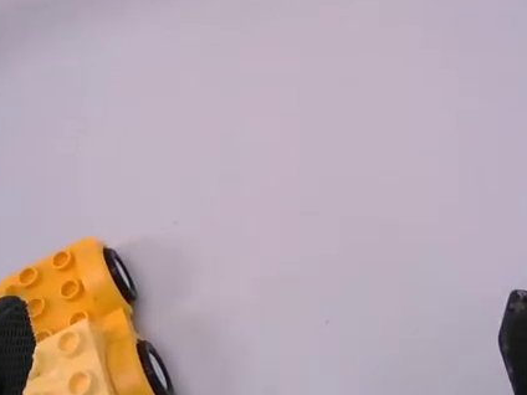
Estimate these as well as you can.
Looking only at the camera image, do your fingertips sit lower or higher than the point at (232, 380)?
Higher
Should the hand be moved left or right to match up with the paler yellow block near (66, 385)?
Left
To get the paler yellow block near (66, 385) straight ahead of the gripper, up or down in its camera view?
Down
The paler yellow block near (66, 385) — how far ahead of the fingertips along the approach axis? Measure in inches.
1.8 inches
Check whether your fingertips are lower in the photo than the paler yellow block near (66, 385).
No
